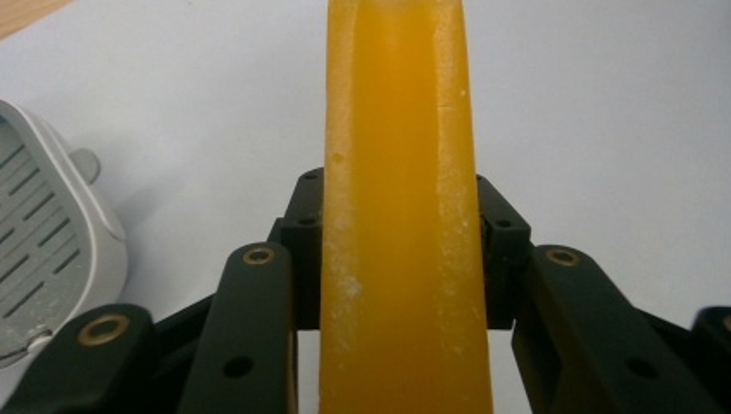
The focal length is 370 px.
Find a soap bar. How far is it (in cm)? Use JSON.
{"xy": [404, 363], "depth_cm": 6.9}
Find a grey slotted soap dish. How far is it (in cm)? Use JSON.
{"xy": [62, 233], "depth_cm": 17.2}
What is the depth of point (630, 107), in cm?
24.3
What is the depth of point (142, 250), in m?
0.211
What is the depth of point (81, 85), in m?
0.240
